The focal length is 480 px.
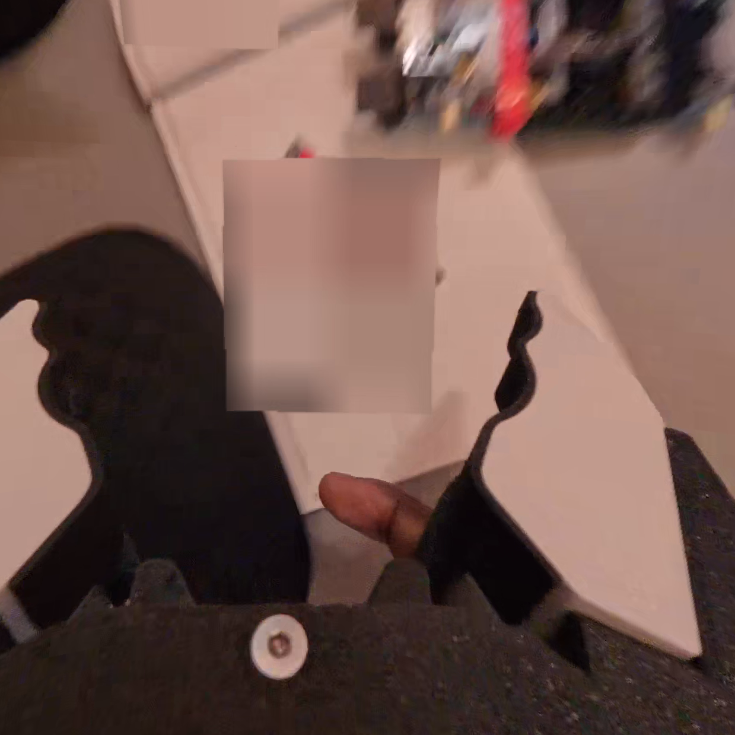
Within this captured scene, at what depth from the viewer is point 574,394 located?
0.10m

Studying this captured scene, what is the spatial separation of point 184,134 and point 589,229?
0.540 feet

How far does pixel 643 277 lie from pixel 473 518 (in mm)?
148

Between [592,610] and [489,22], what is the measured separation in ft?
0.57

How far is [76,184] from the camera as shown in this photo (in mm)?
189

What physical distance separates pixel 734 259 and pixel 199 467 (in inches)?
7.93

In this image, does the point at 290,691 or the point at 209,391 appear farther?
the point at 209,391

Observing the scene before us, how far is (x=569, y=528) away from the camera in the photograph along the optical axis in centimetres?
7.3

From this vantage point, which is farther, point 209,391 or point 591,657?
point 209,391

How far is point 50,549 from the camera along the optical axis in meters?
0.06

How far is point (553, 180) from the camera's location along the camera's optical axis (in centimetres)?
18.6

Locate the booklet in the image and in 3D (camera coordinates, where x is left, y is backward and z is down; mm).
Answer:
[495, 240], at (-46, -185, -49)

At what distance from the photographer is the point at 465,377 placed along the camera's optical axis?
18.7 cm

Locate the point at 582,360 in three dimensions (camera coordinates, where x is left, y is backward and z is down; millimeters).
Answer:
(-41, -103, -2)

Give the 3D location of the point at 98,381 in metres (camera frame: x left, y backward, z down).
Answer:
(0.106, -0.173, 0.005)

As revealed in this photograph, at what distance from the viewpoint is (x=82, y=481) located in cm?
6.7

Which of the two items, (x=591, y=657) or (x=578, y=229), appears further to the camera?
(x=578, y=229)

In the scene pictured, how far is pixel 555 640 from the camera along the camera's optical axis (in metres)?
0.07
